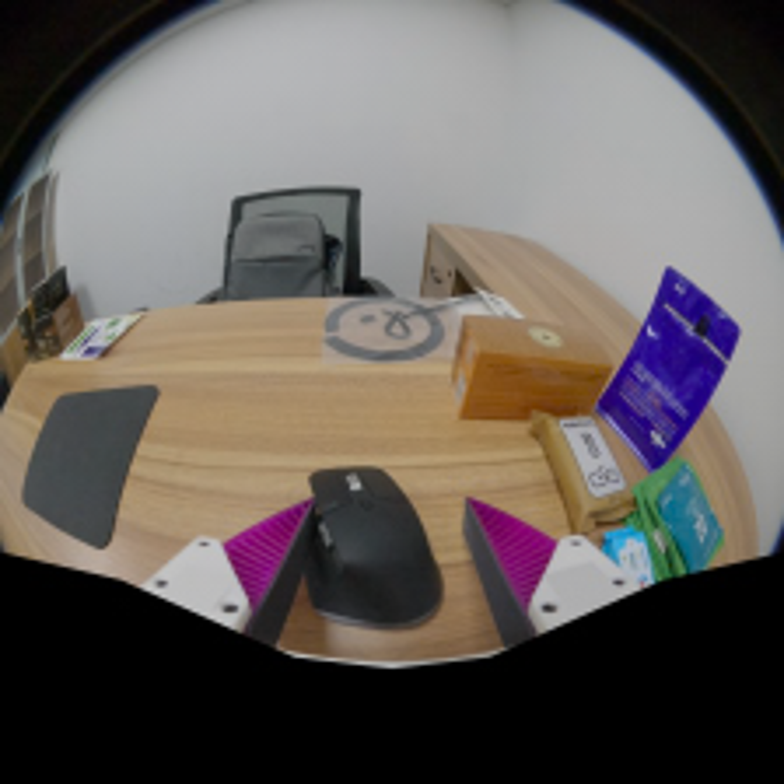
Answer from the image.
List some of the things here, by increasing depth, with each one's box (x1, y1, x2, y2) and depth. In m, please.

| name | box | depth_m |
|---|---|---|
| black computer mouse | [304, 466, 441, 626] | 0.137 |
| brown paper package | [532, 410, 637, 536] | 0.180 |
| wooden box | [452, 315, 612, 420] | 0.247 |
| transparent plastic sheet | [322, 294, 494, 364] | 0.388 |
| black office chair | [200, 186, 392, 304] | 0.731 |
| gray backpack | [224, 214, 329, 301] | 0.733 |

